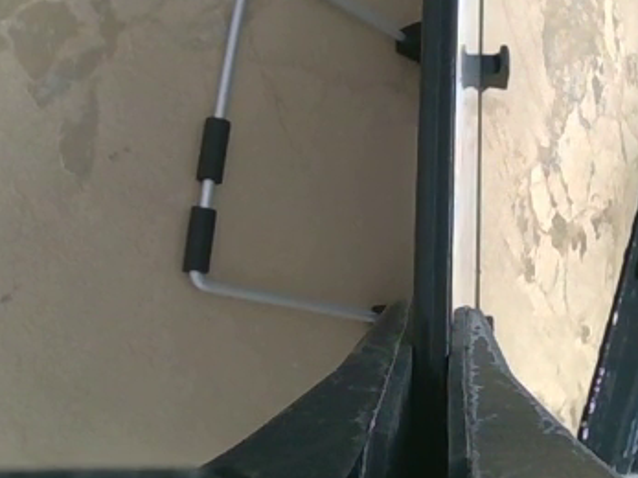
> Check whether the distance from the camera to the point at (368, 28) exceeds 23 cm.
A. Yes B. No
A
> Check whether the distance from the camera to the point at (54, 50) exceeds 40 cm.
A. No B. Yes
A
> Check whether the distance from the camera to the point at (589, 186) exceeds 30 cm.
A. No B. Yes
B
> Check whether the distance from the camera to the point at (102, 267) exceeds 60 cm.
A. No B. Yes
A
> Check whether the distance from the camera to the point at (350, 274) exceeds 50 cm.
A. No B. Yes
A
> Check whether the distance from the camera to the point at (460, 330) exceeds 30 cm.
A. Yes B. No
B
